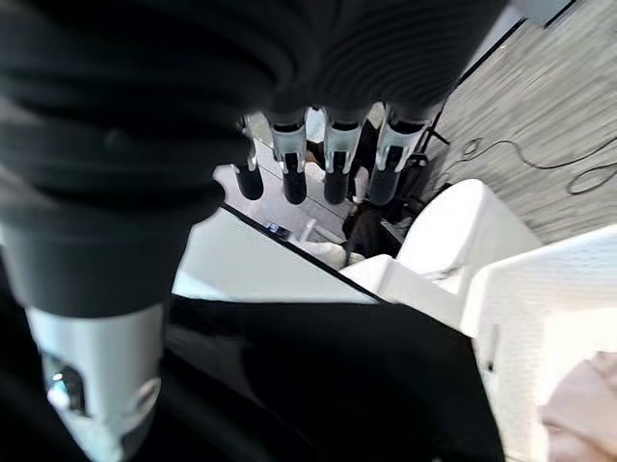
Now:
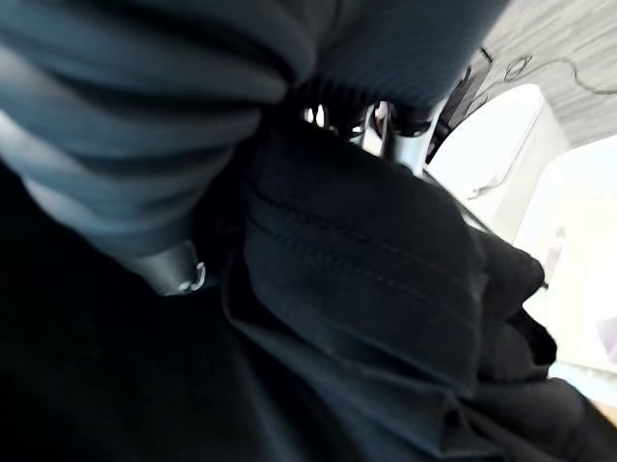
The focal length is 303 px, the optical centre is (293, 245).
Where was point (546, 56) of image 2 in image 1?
[493, 138]
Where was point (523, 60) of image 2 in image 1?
[475, 142]
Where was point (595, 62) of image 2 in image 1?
[533, 142]
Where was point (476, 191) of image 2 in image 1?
[444, 273]
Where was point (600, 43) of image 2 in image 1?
[535, 126]
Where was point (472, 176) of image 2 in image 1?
[440, 258]
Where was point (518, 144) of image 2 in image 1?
[471, 230]
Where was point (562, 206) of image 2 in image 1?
[494, 302]
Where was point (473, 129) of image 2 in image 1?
[435, 215]
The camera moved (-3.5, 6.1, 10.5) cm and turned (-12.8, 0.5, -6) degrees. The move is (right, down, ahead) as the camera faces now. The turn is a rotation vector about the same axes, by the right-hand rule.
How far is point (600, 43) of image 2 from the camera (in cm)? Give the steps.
Same point in image 1: (535, 126)
Lens distortion: too large to triangulate
Estimated depth ≈ 112.6 cm
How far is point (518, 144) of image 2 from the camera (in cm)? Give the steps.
Same point in image 1: (471, 230)
Lens distortion: small
Corrected for the turn = (471, 230) rotated by (12.8, -0.5, 6) degrees = (477, 180)
Parallax in x = 477 - 518 = -41 px
Pixels from centre = 477 - 293 = 184 px
Depth = (focal length · move right - pixels from centre · move ahead) / parallax = (303 · (-3.5) - 184 · 10.5) / (-41) = (-1060.5 - 1932) / (-41) = -2992.5 / (-41) = 73.0 cm
